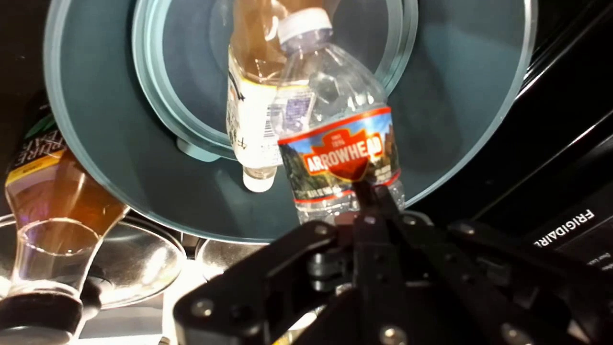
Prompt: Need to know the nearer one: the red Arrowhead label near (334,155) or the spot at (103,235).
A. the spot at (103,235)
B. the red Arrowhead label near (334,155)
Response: B

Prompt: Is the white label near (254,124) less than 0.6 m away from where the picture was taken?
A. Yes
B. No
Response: A

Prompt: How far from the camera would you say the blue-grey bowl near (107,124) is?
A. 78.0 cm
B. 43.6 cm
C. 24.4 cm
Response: C

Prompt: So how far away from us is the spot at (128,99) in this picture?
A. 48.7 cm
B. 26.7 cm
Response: B

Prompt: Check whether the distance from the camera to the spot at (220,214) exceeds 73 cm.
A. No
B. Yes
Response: A

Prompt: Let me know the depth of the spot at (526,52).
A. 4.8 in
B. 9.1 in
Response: B

